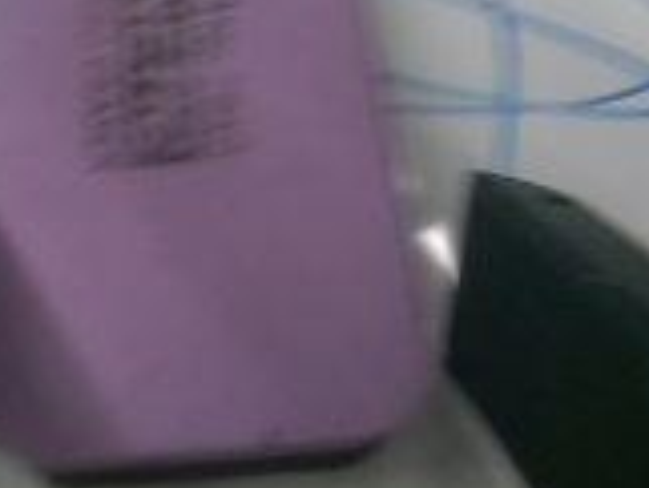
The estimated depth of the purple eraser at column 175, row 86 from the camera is 10 cm.
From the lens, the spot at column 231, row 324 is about 9 cm away.
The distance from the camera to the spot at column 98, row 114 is 9 cm.
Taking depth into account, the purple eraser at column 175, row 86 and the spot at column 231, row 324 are 3 cm apart.
